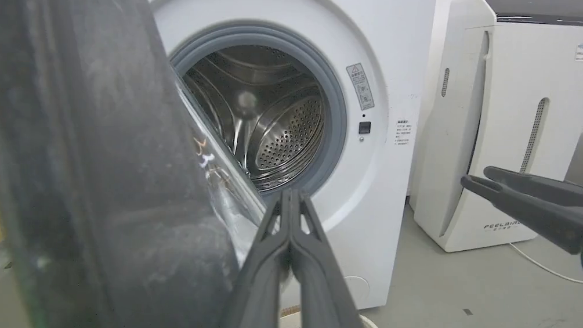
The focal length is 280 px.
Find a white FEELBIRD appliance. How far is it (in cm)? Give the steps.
Position in the image: (507, 124)
Edges: (432, 105), (578, 139)
Span in the image = √((578 − 432)² + (139 − 105)²) = 150 px
Real span ≈ 40.9 cm
Distance = focal length × real span / span in the image = 280 × 40.9 / 150 = 76.3 cm
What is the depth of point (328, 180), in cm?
54.9
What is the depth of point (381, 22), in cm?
43.3
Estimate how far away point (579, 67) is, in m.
0.67
